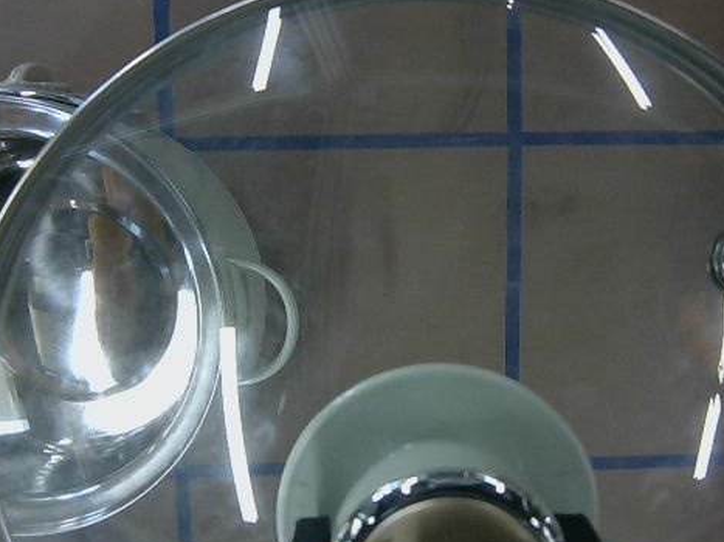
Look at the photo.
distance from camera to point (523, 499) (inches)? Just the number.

5.3

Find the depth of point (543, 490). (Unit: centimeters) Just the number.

15.5

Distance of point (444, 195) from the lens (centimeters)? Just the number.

50.6

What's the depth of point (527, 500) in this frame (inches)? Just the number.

5.3

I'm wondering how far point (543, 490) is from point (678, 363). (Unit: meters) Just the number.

0.404

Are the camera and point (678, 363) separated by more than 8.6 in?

Yep.

